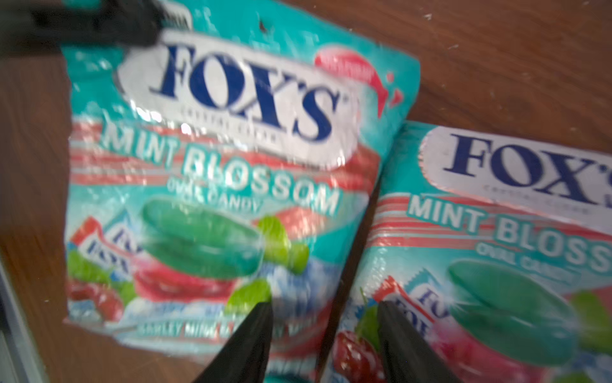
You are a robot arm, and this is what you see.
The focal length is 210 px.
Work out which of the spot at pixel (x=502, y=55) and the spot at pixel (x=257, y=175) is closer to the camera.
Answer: the spot at pixel (x=257, y=175)
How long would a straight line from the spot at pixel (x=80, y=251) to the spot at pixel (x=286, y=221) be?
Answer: 9.3 cm
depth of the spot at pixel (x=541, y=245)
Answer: 8.9 cm
